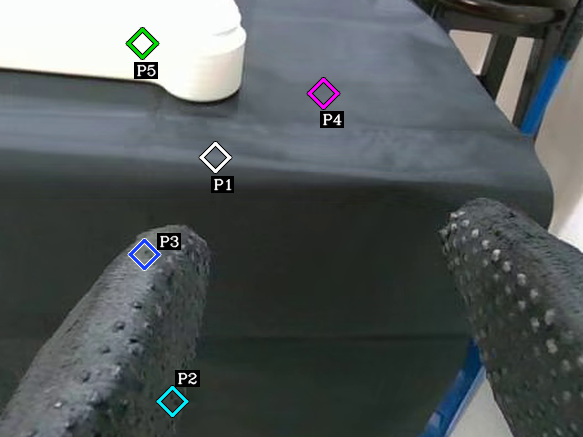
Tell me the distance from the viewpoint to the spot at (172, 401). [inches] 3.0 inches
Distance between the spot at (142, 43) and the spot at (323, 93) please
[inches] 5.2 inches
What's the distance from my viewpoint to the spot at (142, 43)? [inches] 13.4 inches
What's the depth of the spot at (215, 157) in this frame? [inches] 12.8 inches
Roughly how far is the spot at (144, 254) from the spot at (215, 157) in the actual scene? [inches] 9.8 inches
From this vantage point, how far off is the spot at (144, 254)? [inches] 3.3 inches
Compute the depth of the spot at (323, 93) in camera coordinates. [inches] 15.1 inches
